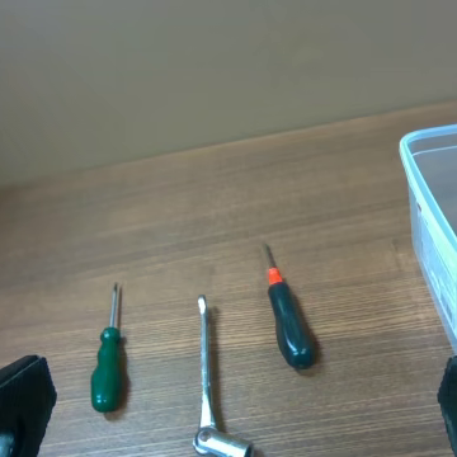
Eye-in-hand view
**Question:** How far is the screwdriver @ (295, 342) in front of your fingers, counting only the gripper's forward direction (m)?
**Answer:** 0.145 m.

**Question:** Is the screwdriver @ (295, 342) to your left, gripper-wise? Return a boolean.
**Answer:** False

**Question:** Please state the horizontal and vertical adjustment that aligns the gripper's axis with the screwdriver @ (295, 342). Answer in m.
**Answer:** 0.031 m to the right, 0.117 m down.

